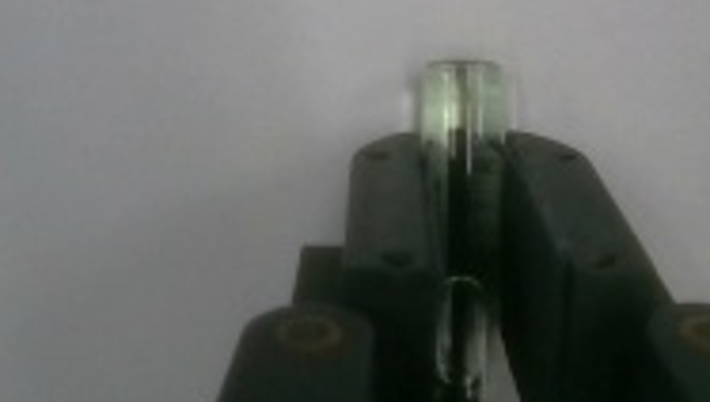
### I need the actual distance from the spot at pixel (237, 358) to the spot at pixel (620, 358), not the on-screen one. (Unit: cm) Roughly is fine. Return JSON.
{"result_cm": 3}

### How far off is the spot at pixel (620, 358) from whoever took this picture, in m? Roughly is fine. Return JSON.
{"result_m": 0.07}

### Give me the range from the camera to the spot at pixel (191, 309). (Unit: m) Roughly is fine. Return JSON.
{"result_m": 0.11}

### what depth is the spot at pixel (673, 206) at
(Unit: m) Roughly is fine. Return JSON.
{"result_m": 0.11}

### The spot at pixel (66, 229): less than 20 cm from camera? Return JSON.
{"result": true}

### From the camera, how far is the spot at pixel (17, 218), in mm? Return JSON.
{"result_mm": 114}

